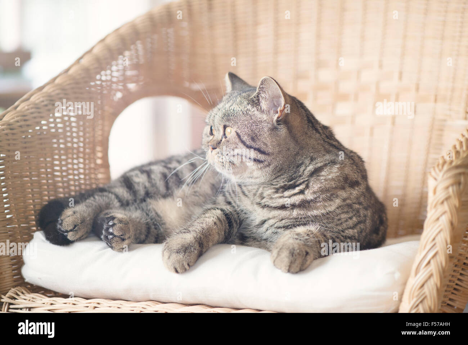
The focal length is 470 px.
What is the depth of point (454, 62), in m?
0.728
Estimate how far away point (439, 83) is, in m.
0.739
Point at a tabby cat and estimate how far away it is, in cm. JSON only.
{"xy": [237, 190], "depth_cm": 64.9}
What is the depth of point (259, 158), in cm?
58.6
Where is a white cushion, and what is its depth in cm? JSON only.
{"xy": [224, 276], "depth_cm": 51.8}
